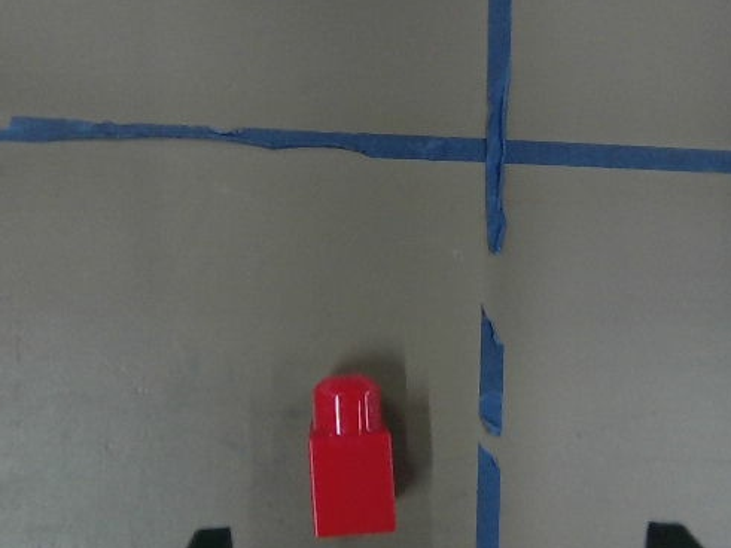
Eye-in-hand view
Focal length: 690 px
the spot at (579,206) further than 40 centimetres from cam
Yes or no? no
Please tell me the depth of the spot at (154,207) as seen from the camera. A rough figure will do. Don't use digits. twenty-eight centimetres
camera to the spot at (576,179) distance pls
A rough figure will do. Don't use digits. twenty-nine centimetres
Tell me the distance from the viewpoint to the spot at (152,313). A rough figure will do. Don't use digits. twenty-eight centimetres
Is the spot at (335,186) more than 49 centimetres from where the picture was taken? Yes or no? no
